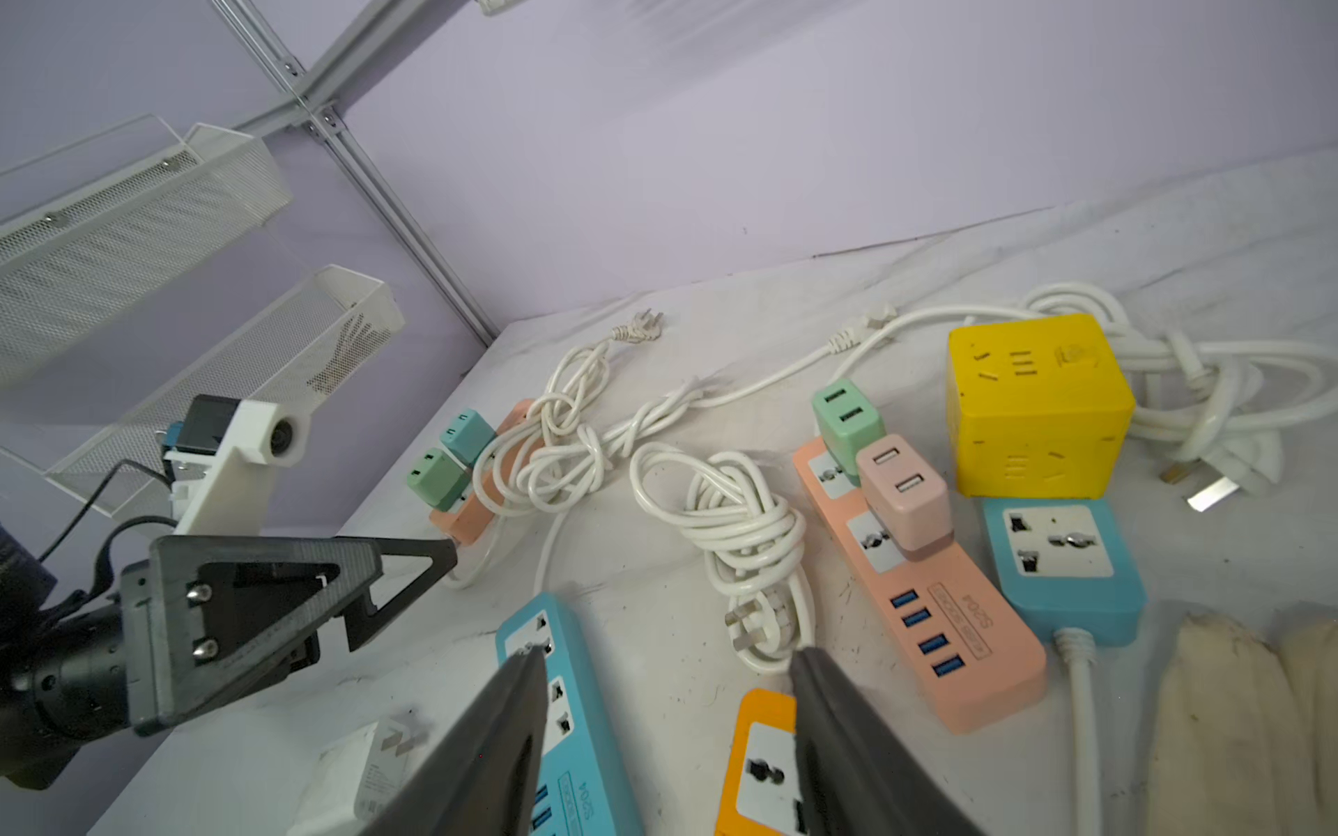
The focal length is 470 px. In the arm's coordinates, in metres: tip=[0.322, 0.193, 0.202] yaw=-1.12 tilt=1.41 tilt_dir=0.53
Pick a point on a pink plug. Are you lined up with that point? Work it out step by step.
Pink plug: pixel (901, 492)
Going straight down, the gripper lands: below the picture
Gap right in the picture ≈ 0.072 m
Gap up in the picture ≈ 0.105 m
Picture right, in the arm's axes = (cos(yaw), sin(yaw)) = (cos(-1.12), sin(-1.12)) = (0.436, -0.900)
Picture up, in the arm's axes = (-sin(yaw), cos(yaw)) = (0.900, 0.436)
Move = gap right · picture right + gap up · picture up = 0.072 · (0.436, -0.900) + 0.105 · (0.900, 0.436) = (0.126, -0.019) m
Target = tip + move = (0.322, 0.193) + (0.126, -0.019) = (0.448, 0.174) m
Length of the move = √(0.126² + (-0.019)²) = 0.127 m
Lined up (within 0.02 m)? 0.127 ≥ 0.02, so no
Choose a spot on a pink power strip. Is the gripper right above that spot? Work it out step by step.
Pink power strip: pixel (941, 622)
Going straight down, the gripper lands: below the picture
Gap right in the picture ≈ 0.070 m
Gap up in the picture ≈ 0.072 m
Picture right, in the arm's axes = (cos(yaw), sin(yaw)) = (cos(-1.12), sin(-1.12)) = (0.436, -0.900)
Picture up, in the arm's axes = (-sin(yaw), cos(yaw)) = (0.900, 0.436)
Move = gap right · picture right + gap up · picture up = 0.070 · (0.436, -0.900) + 0.072 · (0.900, 0.436) = (0.095, -0.032) m
Target = tip + move = (0.322, 0.193) + (0.095, -0.032) = (0.417, 0.161) m
Length of the move = √(0.095² + (-0.032)²) = 0.100 m
Lined up (within 0.02 m)? 0.100 ≥ 0.02, so no
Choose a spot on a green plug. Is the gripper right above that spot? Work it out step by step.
Green plug: pixel (845, 423)
Going straight down, the gripper lands: below the picture
Gap right in the picture ≈ 0.062 m
Gap up in the picture ≈ 0.154 m
Picture right, in the arm's axes = (cos(yaw), sin(yaw)) = (cos(-1.12), sin(-1.12)) = (0.436, -0.900)
Picture up, in the arm's axes = (-sin(yaw), cos(yaw)) = (0.900, 0.436)
Move = gap right · picture right + gap up · picture up = 0.062 · (0.436, -0.900) + 0.154 · (0.900, 0.436) = (0.166, 0.011) m
Target = tip + move = (0.322, 0.193) + (0.166, 0.011) = (0.488, 0.204) m
Length of the move = √(0.166² + 0.011²) = 0.166 m
Lined up (within 0.02 m)? 0.166 ≥ 0.02, so no
